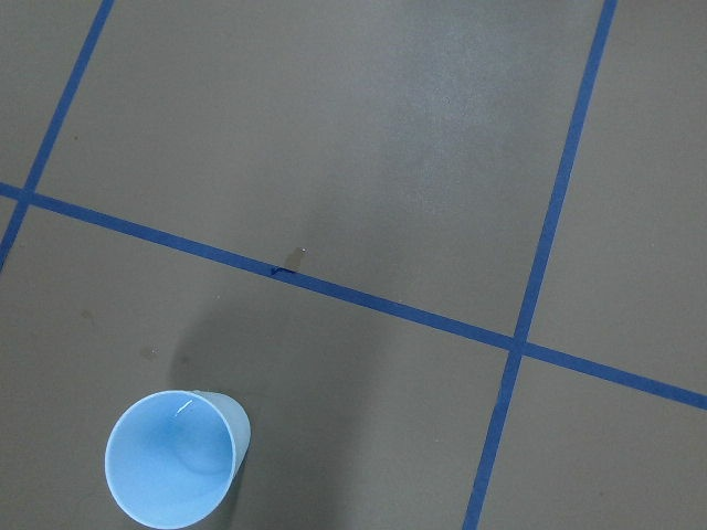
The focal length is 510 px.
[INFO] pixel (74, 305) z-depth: 15.3 inches
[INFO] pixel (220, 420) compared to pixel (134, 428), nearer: pixel (134, 428)
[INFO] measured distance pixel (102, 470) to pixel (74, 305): 4.9 inches
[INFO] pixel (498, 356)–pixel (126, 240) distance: 11.6 inches
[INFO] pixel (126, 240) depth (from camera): 15.5 inches
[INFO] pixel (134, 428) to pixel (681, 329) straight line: 15.1 inches
